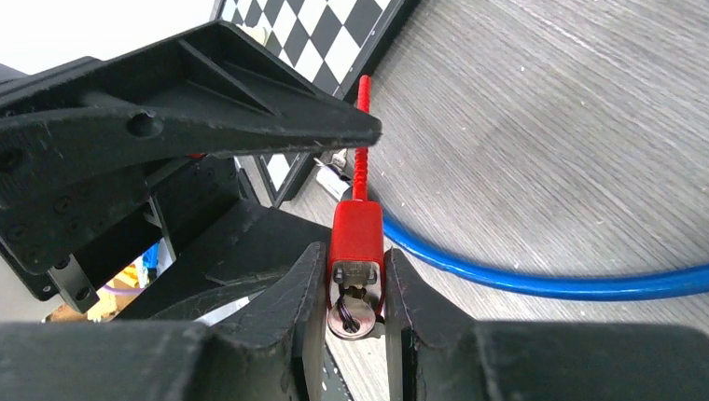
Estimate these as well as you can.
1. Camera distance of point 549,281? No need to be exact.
0.23 meters.
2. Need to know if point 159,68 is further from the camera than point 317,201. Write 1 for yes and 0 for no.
0
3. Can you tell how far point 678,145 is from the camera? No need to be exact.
0.19 meters.
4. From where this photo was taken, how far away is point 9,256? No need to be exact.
0.14 meters.
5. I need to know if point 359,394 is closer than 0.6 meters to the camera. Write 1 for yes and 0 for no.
1
